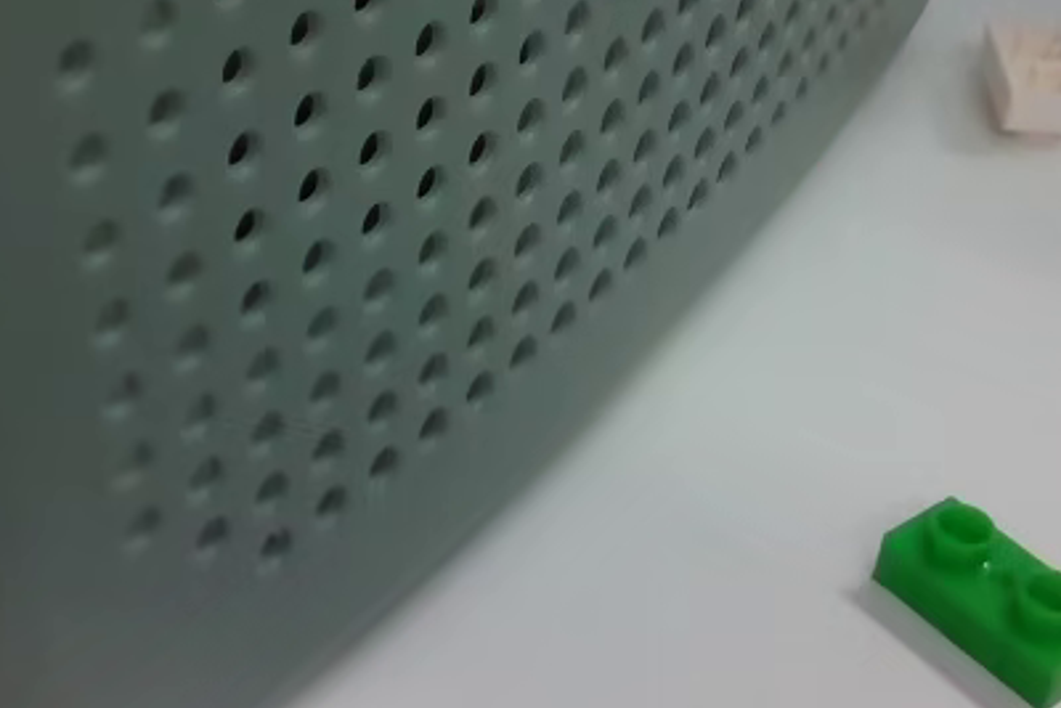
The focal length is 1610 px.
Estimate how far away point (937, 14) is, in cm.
40.2
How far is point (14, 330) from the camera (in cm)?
15.7
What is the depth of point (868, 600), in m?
0.252
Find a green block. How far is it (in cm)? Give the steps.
Location: (1019, 616)
Edges: (960, 645), (1032, 556)
Span in the image = √((1032 − 960)² + (645 − 556)²) = 114 px
Physical span ≈ 1.7 cm
Distance = focal length × physical span / span in the image = 1610 × 1.7 / 114 = 24.0 cm
